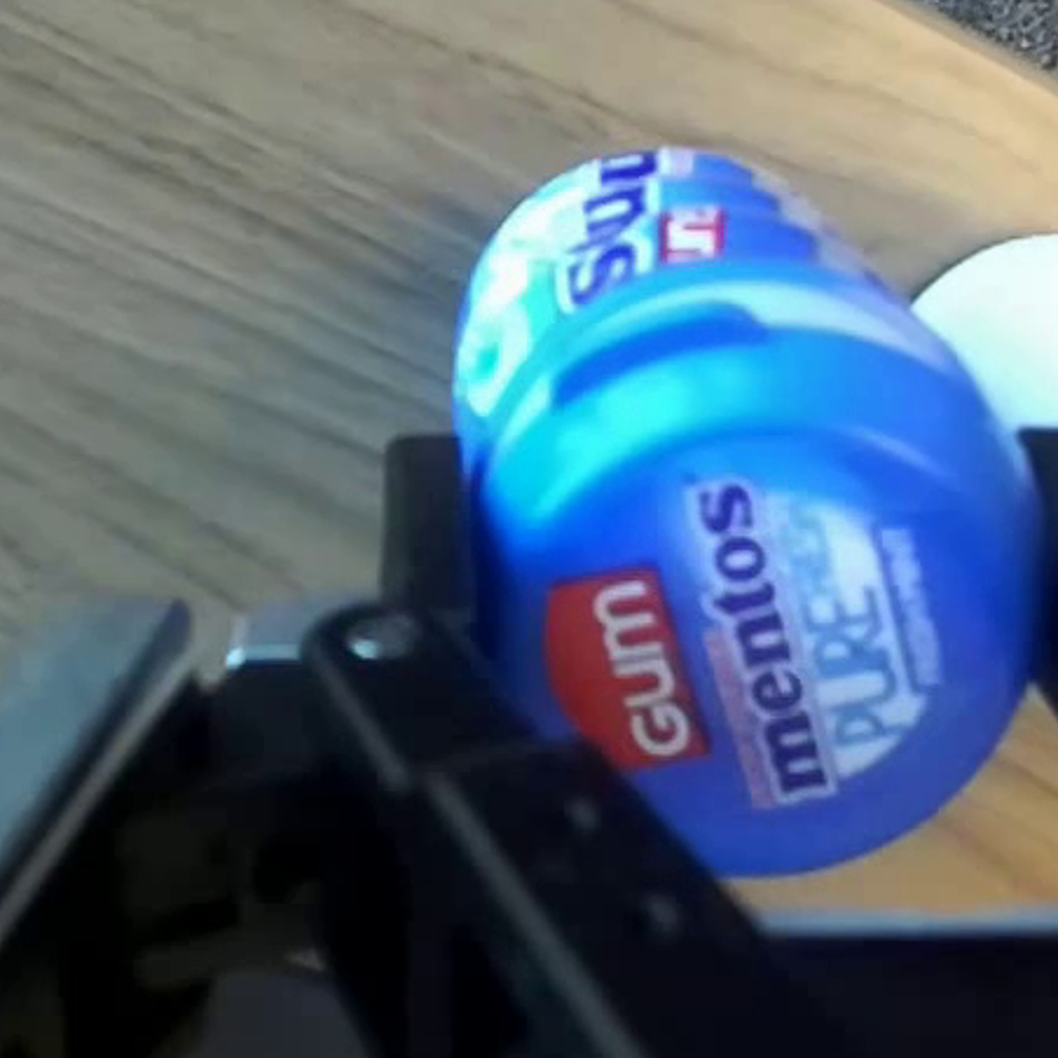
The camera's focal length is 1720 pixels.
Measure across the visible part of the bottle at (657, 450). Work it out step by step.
Real size ≈ 7.2 cm
Edges: (479, 271), (975, 768)
Size in pixels = sqrt((975 - 479)^2 + (768 - 271)^2) = 702 px
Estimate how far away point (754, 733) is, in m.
0.148
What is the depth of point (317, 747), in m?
0.120
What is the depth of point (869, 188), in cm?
26.6
